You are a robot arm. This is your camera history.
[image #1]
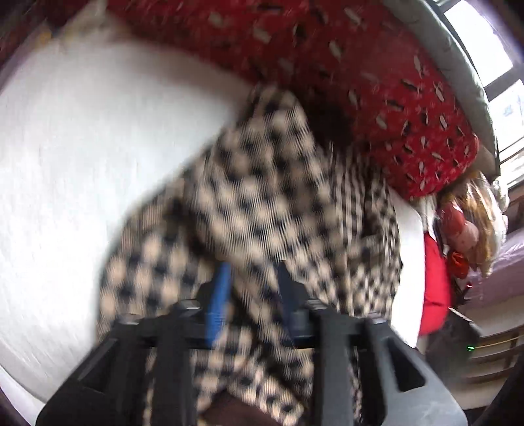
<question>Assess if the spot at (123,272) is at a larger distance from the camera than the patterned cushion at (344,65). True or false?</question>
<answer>False</answer>
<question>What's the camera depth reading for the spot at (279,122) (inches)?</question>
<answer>The spot at (279,122) sits about 7.8 in away.</answer>
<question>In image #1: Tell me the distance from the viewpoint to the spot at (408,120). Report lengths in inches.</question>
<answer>Estimated at 12.0 in.</answer>
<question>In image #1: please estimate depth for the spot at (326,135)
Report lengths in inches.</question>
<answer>That's 12.2 in.</answer>
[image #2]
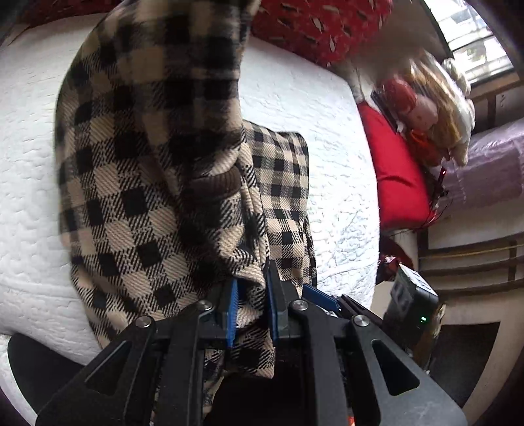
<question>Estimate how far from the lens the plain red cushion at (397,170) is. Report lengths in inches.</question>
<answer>Approximately 19.2 in.</answer>
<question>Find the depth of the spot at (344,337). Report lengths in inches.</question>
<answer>Roughly 2.5 in.</answer>
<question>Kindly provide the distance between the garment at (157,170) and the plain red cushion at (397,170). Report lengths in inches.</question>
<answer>Just about 24.7 in.</answer>
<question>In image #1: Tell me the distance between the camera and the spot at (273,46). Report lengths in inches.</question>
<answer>Around 10.8 in.</answer>
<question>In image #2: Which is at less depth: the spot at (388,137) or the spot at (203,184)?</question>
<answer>It looks like the spot at (203,184) is nearer.</answer>
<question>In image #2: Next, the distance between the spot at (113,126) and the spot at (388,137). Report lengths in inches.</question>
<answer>I'd say 27.2 in.</answer>
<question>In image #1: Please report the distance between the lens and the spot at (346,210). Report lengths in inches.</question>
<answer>The depth is 10.3 in.</answer>
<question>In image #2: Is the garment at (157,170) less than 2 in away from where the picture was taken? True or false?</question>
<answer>False</answer>
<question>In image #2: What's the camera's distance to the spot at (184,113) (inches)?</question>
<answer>The camera is 4.0 in from the spot at (184,113).</answer>
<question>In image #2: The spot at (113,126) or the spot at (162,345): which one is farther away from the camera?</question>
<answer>The spot at (113,126) is more distant.</answer>
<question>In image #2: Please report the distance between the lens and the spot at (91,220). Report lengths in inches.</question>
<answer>The camera is 4.2 in from the spot at (91,220).</answer>
